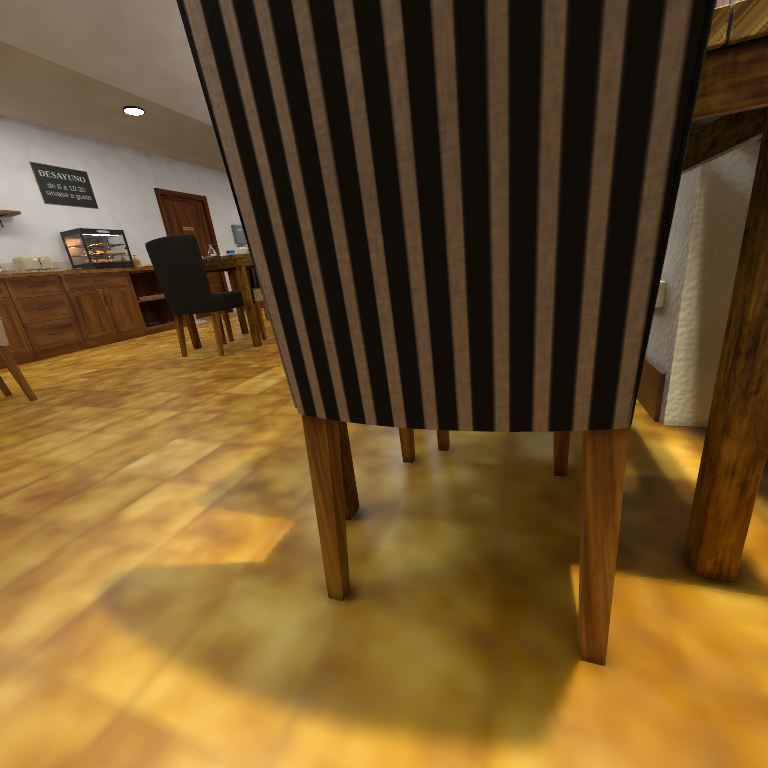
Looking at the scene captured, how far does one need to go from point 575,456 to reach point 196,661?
3.187 ft

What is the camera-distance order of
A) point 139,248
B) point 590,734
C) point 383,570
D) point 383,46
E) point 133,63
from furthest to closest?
point 139,248
point 133,63
point 383,570
point 590,734
point 383,46

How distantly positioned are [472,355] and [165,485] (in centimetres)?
109.5

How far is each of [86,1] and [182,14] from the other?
14.102 feet

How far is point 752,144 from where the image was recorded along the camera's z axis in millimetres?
845

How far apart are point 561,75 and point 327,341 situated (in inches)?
13.44

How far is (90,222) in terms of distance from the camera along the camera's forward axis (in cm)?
484.9

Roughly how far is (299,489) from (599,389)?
823 mm

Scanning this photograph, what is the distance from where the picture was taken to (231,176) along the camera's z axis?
1.443 ft

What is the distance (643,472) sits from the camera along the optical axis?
90.5cm

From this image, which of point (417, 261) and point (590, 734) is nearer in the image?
point (417, 261)

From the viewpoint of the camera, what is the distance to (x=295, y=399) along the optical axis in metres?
0.551

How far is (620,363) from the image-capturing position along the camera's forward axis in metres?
0.378

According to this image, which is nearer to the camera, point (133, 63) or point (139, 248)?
point (133, 63)

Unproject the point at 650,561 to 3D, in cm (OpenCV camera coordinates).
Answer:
(48.7, 32.4, 65.6)

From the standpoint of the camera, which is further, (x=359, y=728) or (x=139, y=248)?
(x=139, y=248)

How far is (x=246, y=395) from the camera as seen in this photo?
1878 millimetres

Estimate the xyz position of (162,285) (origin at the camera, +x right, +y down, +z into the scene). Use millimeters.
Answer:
(-1801, -801, 2920)

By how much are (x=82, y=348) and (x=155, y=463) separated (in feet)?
13.679

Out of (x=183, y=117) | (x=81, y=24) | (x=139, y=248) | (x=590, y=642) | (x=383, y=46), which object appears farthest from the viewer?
(x=139, y=248)

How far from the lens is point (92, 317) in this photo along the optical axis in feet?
14.275

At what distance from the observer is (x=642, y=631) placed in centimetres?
54.2

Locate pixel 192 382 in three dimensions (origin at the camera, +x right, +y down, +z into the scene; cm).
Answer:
(-120.4, -0.9, 225.9)
